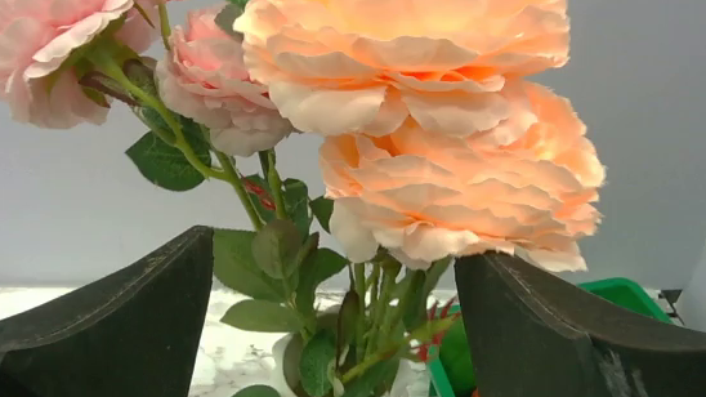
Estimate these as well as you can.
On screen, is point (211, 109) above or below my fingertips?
above

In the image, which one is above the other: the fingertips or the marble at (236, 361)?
the fingertips

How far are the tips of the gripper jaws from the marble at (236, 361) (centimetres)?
43

